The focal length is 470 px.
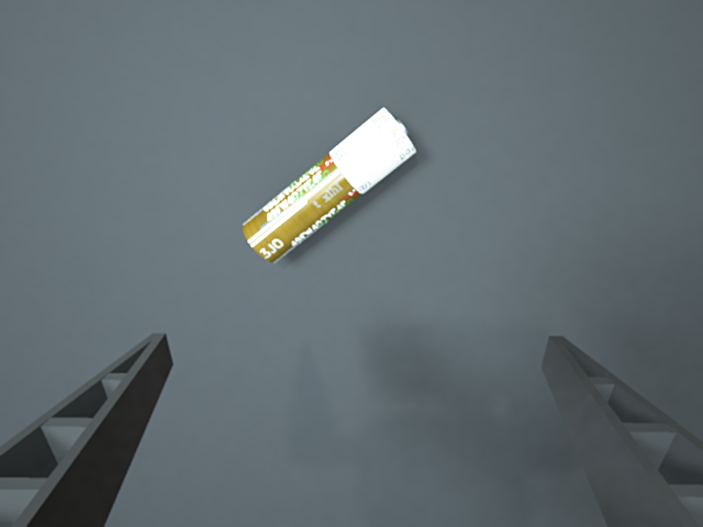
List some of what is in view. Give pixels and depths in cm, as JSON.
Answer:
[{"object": "battery", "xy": [328, 187], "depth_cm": 15.6}]

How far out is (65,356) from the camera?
20.3 centimetres

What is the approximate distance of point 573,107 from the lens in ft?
0.523

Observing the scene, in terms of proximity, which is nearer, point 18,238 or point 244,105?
point 244,105

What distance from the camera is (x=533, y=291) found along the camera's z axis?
17.6 cm

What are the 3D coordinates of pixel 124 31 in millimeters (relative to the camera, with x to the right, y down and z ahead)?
(-82, -84, 168)

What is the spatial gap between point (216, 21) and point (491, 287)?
5.45 inches

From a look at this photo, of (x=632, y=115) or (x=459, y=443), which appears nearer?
(x=632, y=115)

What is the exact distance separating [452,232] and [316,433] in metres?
0.103

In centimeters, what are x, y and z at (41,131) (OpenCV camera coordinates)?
(-12.0, -5.1, 18.0)

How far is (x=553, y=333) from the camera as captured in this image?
0.588 feet

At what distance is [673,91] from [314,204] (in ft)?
0.412

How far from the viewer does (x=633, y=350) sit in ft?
0.583

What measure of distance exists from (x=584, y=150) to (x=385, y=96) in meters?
0.072

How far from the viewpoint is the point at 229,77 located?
16.8cm

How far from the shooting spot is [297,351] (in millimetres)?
192

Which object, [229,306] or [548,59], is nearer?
[548,59]

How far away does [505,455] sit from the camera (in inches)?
7.62
